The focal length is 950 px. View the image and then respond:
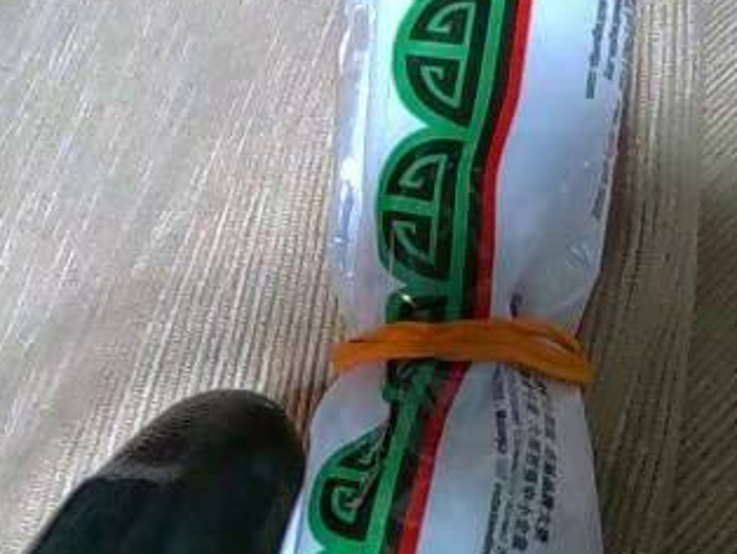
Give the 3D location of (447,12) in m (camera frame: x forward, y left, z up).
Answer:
(0.099, -0.008, 0.027)

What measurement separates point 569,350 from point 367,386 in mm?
20

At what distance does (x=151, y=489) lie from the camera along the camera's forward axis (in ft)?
0.26

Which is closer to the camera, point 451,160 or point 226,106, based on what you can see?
point 451,160

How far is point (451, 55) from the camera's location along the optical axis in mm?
98

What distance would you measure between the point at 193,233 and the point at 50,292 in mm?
23

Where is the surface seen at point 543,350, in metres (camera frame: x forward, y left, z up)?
(0.088, -0.017, -0.007)

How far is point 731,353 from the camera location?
104 millimetres

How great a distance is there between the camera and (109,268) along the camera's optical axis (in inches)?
5.55

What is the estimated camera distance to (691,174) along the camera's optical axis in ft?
0.34

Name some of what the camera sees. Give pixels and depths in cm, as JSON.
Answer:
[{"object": "rolled plastic packet", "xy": [454, 426], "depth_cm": 8.4}]

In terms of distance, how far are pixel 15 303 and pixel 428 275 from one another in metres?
0.07

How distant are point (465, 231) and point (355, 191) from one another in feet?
0.05

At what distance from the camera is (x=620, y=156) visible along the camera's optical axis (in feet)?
0.34

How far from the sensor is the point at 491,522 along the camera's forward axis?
7.7 centimetres

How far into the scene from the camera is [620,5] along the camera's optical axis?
0.339ft

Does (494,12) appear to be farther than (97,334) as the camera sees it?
No

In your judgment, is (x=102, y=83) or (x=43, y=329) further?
(x=102, y=83)
